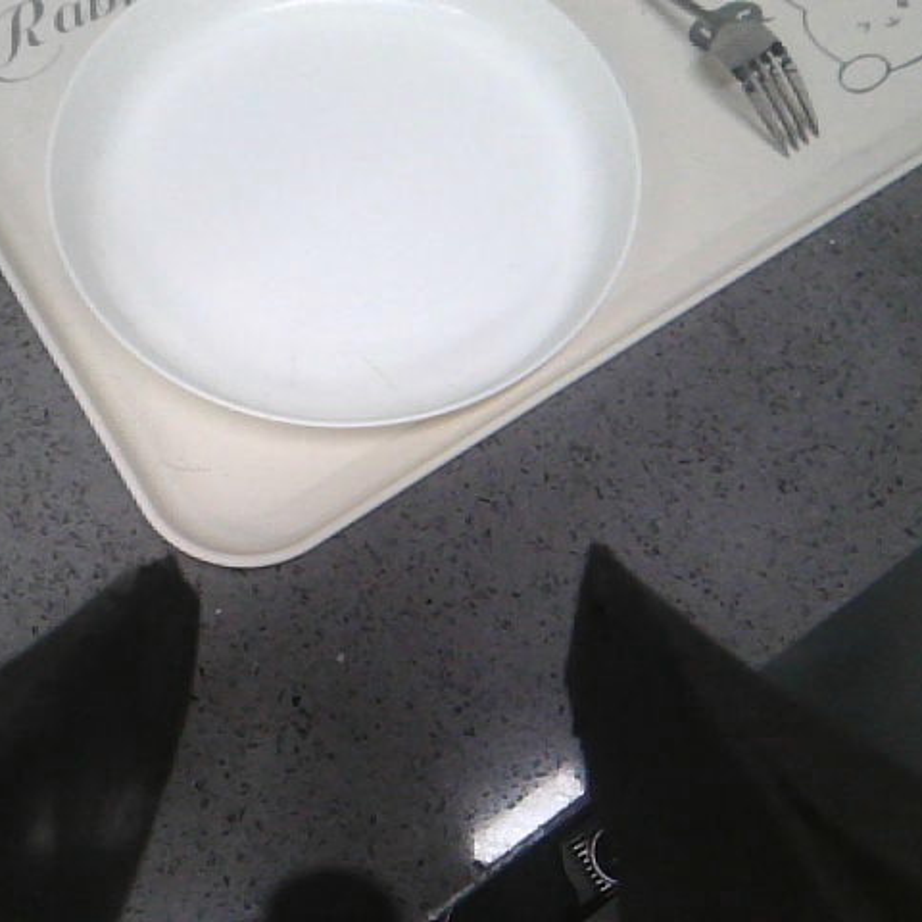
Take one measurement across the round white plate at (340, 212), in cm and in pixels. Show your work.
Actual size ≈ 18.1 cm
Opposite edges: (52, 213), (634, 213)
Size in pixels = 634 - 52 = 582 px
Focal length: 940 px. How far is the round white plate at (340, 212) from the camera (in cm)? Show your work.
Distance from the camera = focal length · actual size / size in pixels = 940 · 18.1 / 582 = 29.2 cm
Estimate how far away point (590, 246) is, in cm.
30.2
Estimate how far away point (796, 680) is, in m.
0.259
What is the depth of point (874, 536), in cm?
27.5
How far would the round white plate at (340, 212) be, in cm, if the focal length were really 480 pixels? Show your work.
Distance from the camera = focal length · actual size / size in pixels = 480 · 18.1 / 582 = 14.9 cm
